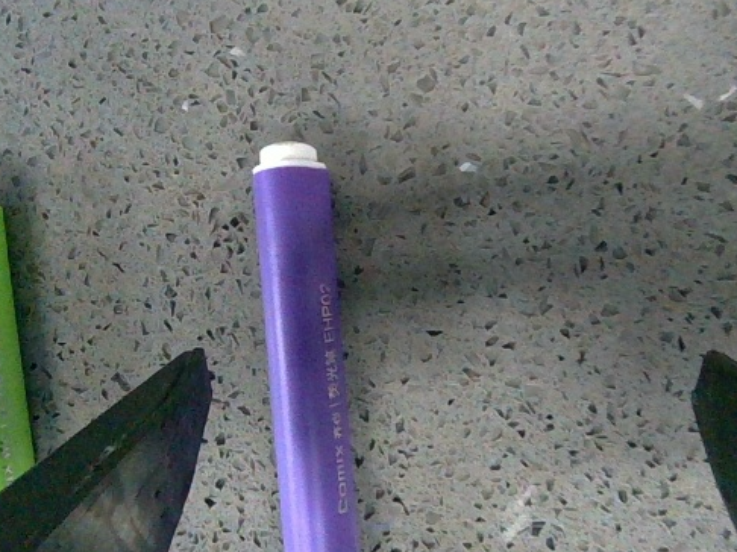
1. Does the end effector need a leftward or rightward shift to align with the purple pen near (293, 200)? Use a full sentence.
In the photo, the purple pen near (293, 200) is found to the left of the gripper.
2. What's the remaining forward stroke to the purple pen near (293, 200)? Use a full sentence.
The forward offset of the purple pen near (293, 200) from the gripper's fingertips along the gripper's pointing direction is 29 mm.
